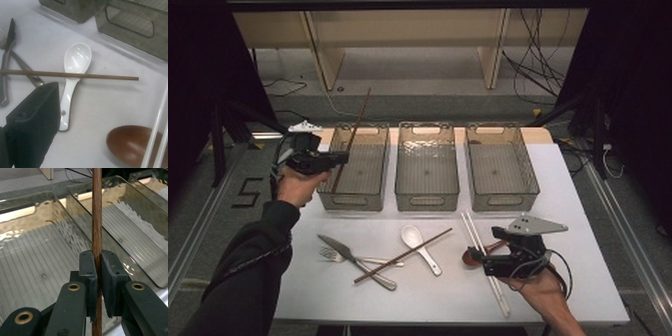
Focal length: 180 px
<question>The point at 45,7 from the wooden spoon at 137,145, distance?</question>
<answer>14.3 inches</answer>
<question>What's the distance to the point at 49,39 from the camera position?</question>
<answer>13.5 inches</answer>
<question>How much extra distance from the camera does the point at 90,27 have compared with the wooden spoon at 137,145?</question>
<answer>6.5 inches</answer>
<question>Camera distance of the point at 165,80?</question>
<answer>9.1 inches</answer>
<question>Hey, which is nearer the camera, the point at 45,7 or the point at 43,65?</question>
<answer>the point at 43,65</answer>
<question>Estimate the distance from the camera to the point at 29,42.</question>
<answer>13.8 inches</answer>
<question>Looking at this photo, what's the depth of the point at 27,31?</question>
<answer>14.7 inches</answer>
